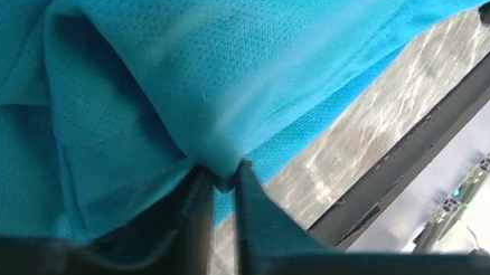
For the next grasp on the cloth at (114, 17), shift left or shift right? left
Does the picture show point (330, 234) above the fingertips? no
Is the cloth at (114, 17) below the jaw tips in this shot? no
